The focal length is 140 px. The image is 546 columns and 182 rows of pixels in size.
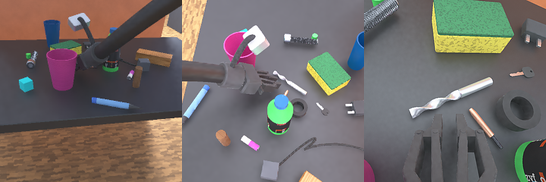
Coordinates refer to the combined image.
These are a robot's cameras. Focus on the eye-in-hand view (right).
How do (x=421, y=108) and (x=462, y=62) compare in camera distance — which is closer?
(x=421, y=108)

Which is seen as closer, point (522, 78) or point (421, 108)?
point (421, 108)

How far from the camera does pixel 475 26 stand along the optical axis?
0.664 ft

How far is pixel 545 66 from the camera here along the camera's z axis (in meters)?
0.257

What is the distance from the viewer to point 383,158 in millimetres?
147

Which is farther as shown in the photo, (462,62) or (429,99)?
(462,62)

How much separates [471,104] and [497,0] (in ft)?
0.832

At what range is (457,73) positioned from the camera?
212 millimetres

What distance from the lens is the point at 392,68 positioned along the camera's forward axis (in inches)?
7.61

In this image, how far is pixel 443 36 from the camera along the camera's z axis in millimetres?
192

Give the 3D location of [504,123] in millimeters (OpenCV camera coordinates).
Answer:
(63, 42, 188)

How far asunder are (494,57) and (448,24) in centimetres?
9.5

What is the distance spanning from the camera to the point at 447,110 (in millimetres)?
184

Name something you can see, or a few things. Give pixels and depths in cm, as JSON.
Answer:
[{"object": "plug", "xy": [484, 126], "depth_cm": 17.8}, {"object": "charger", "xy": [533, 32], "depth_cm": 26.1}, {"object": "key", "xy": [524, 72], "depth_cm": 23.6}, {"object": "sponge", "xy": [470, 26], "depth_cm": 20.0}]

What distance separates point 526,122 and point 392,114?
0.162 metres

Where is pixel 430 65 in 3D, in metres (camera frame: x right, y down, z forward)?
(-0.035, -0.038, 0.209)

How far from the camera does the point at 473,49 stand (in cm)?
22.7

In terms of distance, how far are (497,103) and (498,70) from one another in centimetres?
6.0
